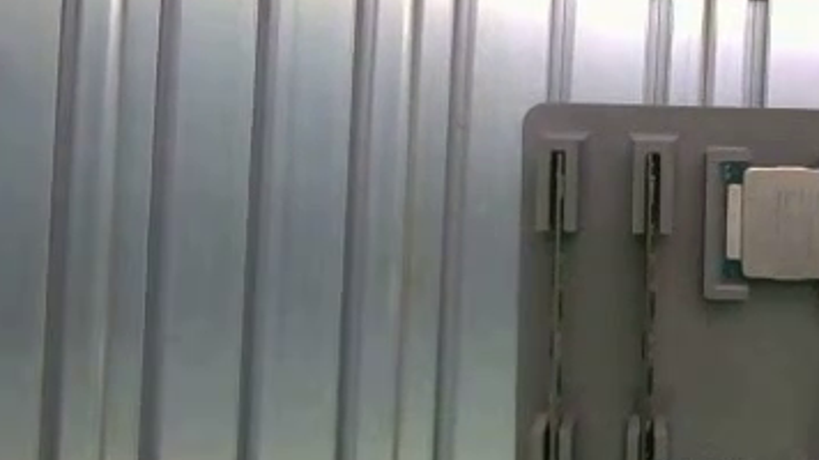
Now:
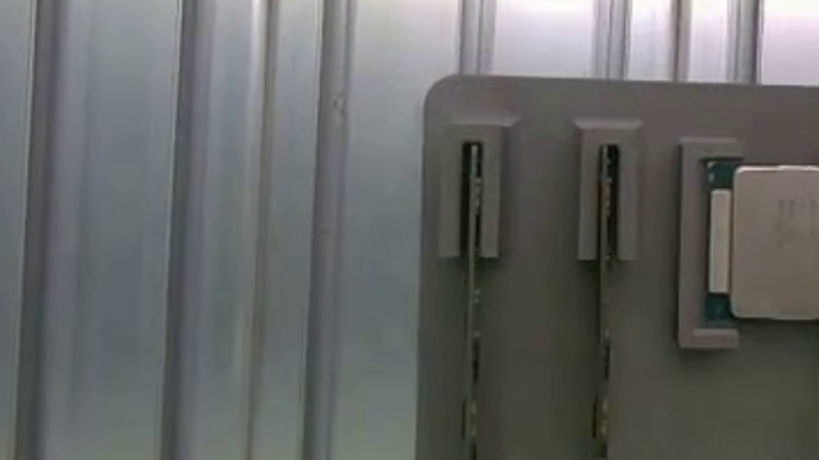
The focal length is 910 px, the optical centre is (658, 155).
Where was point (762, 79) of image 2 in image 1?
[768, 102]
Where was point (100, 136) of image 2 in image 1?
[297, 146]
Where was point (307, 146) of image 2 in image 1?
[440, 152]
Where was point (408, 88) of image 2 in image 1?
[511, 111]
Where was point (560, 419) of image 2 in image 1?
[619, 350]
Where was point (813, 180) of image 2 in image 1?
[802, 178]
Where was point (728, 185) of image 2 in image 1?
[739, 181]
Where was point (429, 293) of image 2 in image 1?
[526, 258]
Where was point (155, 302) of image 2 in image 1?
[334, 263]
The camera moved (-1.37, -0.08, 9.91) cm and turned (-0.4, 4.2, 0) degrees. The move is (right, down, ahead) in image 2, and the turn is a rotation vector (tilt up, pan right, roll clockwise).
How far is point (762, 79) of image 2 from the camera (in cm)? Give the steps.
Same point in image 1: (768, 102)
Lens distortion: small
Corrected for the turn = (768, 102) rotated by (0.4, -4.2, 0) degrees = (701, 96)
Disparity in x = 701 − 762 = -61 px
Pixels from centre = 701 − 658 = 43 px
Depth = (focal length × move right − pixels from centre × move ahead) / disparity = (910 × (-1.37) − 43 × 9.91) / (-61) = (-1246.7 − 426.13) / (-61) = -1672.83 / (-61) = 27.4 cm
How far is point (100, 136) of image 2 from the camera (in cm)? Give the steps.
Same point in image 1: (297, 146)
Lens distortion: small
Corrected for the turn = (297, 146) rotated by (0.4, -4.2, 0) degrees = (217, 139)
Disparity in x = 217 − 100 = 117 px
Pixels from centre = 217 − 658 = -441 px
Depth = (focal length × move right − pixels from centre × move ahead) / disparity = (910 × (-1.37) − (-441) × 9.91) / 117 = (-1246.7 − (-4370.31)) / 117 = 3123.61 / 117 = 26.7 cm
